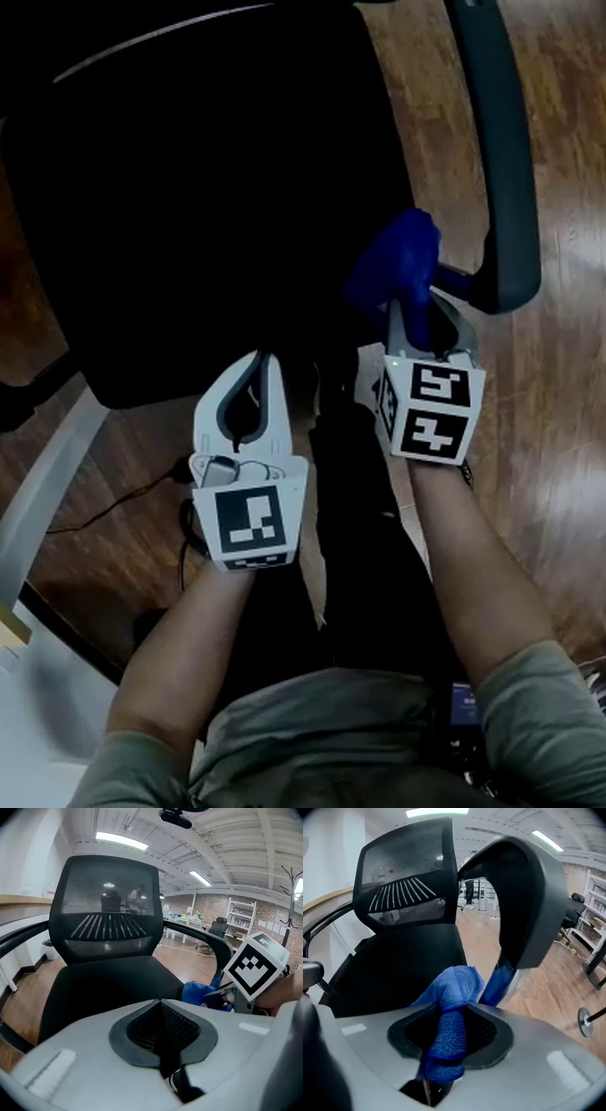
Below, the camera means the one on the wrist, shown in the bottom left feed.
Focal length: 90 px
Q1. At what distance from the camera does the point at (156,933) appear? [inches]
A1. 16.9 in

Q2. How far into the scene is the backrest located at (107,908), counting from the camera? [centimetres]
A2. 32.9 cm

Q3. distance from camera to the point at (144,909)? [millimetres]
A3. 383 mm

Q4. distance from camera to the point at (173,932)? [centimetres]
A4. 295.0 cm

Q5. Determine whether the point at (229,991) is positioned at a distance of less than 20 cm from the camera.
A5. Yep

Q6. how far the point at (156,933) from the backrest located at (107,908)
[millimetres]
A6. 248 mm

